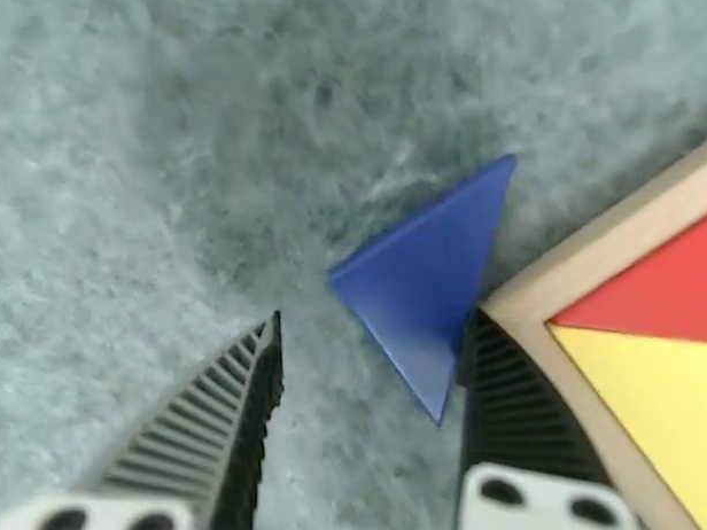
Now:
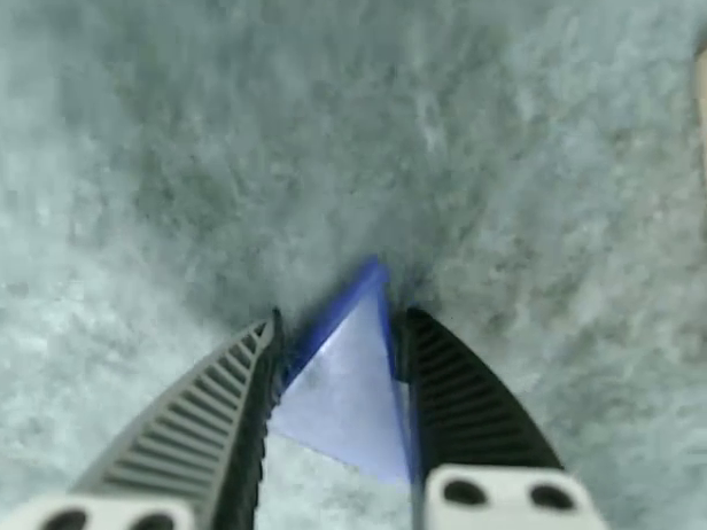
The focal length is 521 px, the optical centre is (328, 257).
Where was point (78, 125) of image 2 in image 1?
[91, 416]
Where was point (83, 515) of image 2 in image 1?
on the gripper
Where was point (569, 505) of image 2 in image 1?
on the gripper
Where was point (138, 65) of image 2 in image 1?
[118, 379]
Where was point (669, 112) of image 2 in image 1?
hidden
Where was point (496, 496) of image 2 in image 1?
on the gripper
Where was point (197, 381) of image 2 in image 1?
on the gripper
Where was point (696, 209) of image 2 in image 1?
hidden
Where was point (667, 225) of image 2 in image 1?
hidden
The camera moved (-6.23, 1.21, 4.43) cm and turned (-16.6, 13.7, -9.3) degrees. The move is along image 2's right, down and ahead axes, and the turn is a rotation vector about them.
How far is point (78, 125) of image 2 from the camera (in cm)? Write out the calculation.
Match in image 1: (91, 416)
Lens distortion: small
Without the rotation = (91, 416) rotated by (16.6, -13.7, 9.3) degrees = (-82, 217)
Shift in x = -82 - 78 = -160 px
Pixels from centre = -82 - 328 = -410 px
Depth = (focal length × move right - pixels from centre × move ahead) / shift = (521 × (-6.23) - (-410) × 4.43) / (-160) = (-3245.83 - (-1816.3)) / (-160) = -1429.53 / (-160) = 8.9 cm
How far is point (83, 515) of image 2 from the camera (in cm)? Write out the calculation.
Match in image 1: it moves with the camera, so can't triangulate
Depth by eye ≈ 7.0 cm
